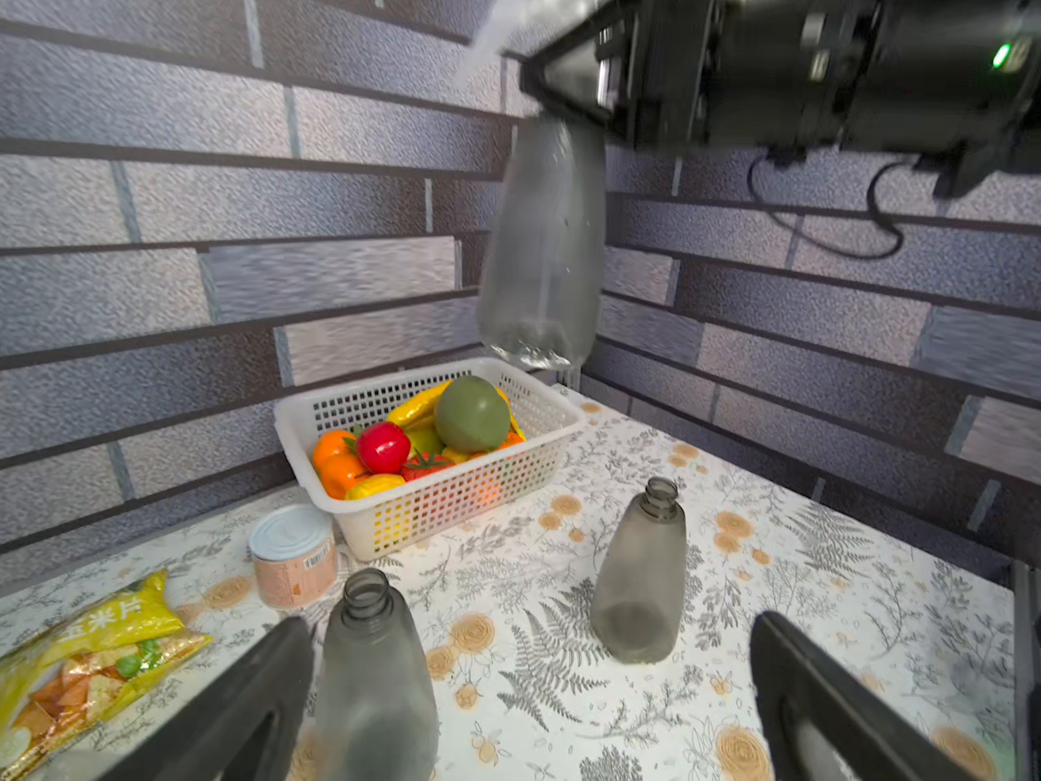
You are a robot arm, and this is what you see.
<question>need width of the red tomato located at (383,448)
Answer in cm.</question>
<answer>5.9 centimetres.</answer>
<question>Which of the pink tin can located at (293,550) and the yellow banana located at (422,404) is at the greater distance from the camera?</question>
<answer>The yellow banana.</answer>
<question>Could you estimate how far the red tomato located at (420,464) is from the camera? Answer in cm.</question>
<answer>54.5 centimetres.</answer>
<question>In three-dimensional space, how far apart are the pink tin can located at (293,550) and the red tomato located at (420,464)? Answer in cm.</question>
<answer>16.1 centimetres.</answer>
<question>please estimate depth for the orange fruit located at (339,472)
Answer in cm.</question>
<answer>53.6 centimetres.</answer>
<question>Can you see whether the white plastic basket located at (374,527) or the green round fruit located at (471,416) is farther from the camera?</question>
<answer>The green round fruit.</answer>
